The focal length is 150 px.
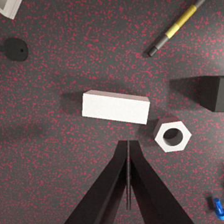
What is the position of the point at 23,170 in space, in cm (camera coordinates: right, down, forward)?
(-13.5, 9.0, 24.9)

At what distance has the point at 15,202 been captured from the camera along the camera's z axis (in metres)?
0.27

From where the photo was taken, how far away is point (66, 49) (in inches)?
7.47

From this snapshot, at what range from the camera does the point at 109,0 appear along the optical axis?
168 millimetres

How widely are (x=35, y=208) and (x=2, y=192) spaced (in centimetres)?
5.9

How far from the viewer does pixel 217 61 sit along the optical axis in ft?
0.55

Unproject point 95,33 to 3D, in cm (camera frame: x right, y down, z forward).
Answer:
(-1.8, -9.2, 18.0)

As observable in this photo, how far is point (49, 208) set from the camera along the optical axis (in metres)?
0.27

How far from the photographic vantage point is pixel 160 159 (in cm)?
21.2

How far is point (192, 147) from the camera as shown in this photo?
0.656ft

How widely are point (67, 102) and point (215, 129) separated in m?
0.20

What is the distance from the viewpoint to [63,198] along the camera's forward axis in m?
0.26

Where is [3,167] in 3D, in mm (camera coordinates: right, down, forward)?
(-166, 86, 253)

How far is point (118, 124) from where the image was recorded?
0.21 metres
